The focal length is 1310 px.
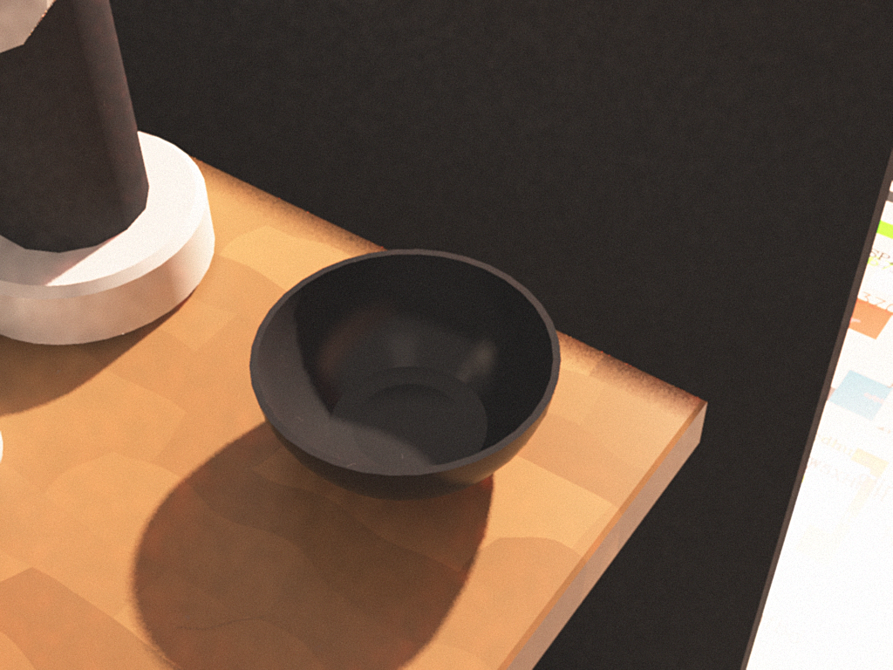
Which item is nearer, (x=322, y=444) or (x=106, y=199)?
(x=322, y=444)

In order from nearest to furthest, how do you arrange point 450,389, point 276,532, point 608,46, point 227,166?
point 276,532
point 450,389
point 608,46
point 227,166

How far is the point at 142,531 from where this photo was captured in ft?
1.630

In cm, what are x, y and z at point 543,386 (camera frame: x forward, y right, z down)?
(50.2, 3.7, 2.0)

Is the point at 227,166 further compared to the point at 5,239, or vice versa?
the point at 227,166

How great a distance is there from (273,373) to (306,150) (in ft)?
1.226

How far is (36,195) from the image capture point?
53.4 cm

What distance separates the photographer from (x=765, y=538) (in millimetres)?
819

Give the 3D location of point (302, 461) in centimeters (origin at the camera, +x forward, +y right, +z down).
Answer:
(47.7, -5.3, 4.6)

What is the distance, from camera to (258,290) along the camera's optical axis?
589mm

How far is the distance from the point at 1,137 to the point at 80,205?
0.143 ft

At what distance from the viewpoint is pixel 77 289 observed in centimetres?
54.3

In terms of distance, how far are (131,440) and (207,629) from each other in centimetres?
9.8

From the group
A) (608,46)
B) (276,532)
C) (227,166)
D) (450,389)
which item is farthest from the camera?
(227,166)

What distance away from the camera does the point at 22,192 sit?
1.753ft

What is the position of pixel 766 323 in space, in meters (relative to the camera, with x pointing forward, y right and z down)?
(0.708, 0.173, -0.006)

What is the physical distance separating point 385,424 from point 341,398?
0.076ft

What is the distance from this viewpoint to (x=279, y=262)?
603mm

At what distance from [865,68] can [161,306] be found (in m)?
0.328

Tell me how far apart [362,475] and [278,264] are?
0.171 meters

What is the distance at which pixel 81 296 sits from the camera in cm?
54.3

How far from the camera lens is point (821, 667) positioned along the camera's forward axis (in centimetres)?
112.4
